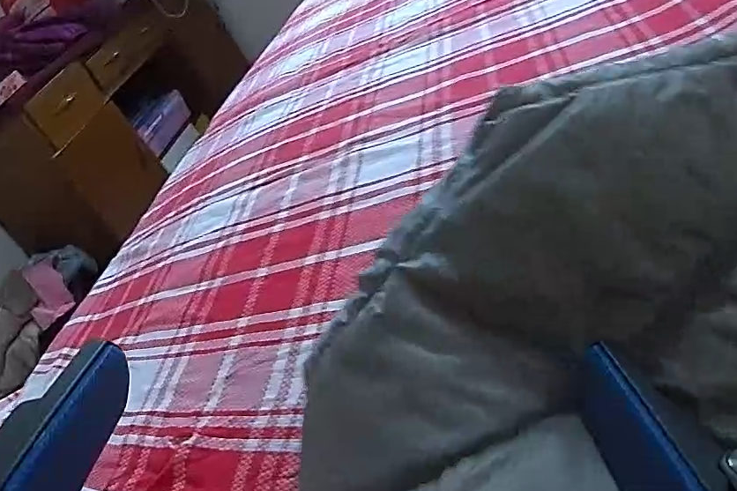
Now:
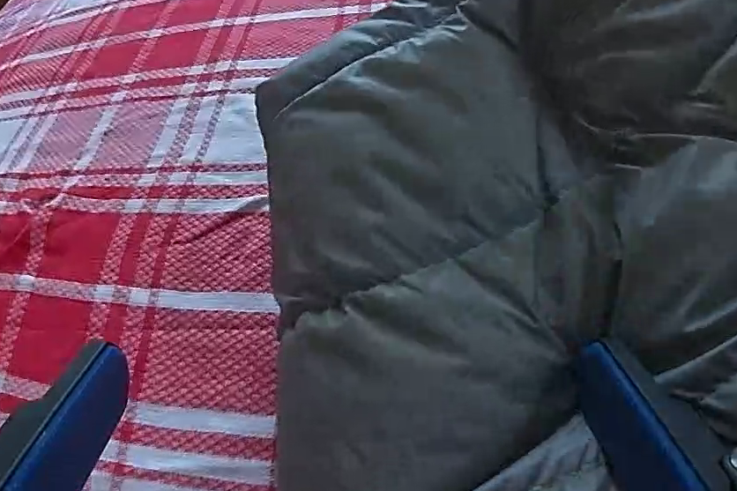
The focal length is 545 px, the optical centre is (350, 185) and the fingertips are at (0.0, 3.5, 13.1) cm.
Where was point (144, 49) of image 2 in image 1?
[253, 291]
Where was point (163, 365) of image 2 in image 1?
out of view
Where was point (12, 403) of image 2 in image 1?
out of view
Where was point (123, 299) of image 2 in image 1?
out of view
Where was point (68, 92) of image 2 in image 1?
[195, 334]
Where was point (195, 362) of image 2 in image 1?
out of view
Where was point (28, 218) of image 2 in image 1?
[172, 453]
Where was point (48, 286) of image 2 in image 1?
out of view
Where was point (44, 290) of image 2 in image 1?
out of view
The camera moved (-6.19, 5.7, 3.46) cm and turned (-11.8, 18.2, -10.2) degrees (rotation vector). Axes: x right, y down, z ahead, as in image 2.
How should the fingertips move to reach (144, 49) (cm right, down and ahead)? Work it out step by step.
In image 1: (253, 291)
Lens distortion: too large to triangulate
Estimated depth ≈ 29.6 cm
Right of the camera ≈ -12.1 cm
Down from the camera ≈ -8.0 cm
From the fingertips = (right, down, depth) - fingertips = (-12.1, -8.0, 29.6) - (0.0, 3.5, 13.1) = (-12.1, -11.5, 16.5) cm
Between the fingers? no
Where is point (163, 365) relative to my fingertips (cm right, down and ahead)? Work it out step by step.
In image 1: out of view, so can't triangulate
Estimated depth ≈ 16.2 cm
Right of the camera ≈ -6.0 cm
Down from the camera ≈ 5.8 cm
From the fingertips = (right, down, depth) - fingertips = (-6.0, 5.8, 16.2) - (0.0, 3.5, 13.1) = (-6.0, 2.3, 3.1) cm
Between the fingers? no
